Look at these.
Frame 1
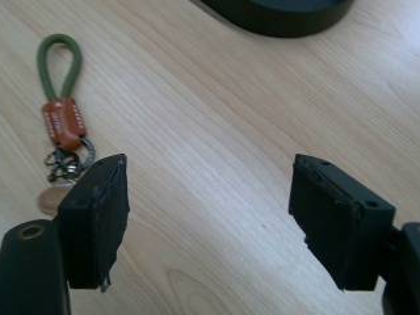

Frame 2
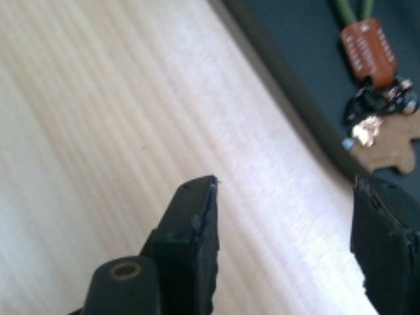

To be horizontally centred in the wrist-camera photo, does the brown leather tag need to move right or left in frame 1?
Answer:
Right
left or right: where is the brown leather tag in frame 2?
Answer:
Right
